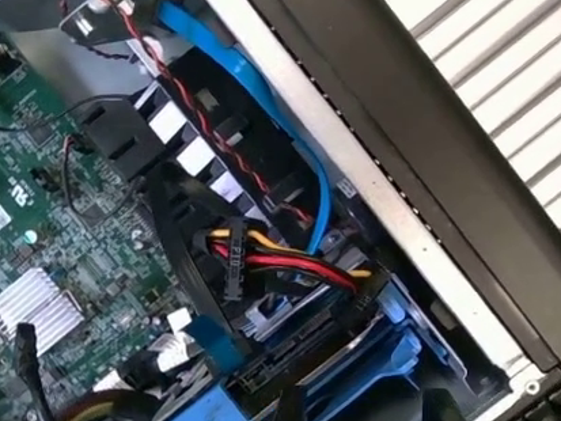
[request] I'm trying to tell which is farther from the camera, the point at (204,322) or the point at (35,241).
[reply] The farther one is the point at (35,241).
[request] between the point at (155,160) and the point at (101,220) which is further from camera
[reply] The point at (101,220) is more distant.
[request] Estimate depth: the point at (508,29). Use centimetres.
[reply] I'd say 34.8 centimeters.
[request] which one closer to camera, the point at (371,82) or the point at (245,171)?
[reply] It's the point at (371,82).
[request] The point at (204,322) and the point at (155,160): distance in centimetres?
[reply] The distance is about 12.9 centimeters.
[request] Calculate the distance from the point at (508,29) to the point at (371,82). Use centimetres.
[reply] About 22.2 centimeters apart.
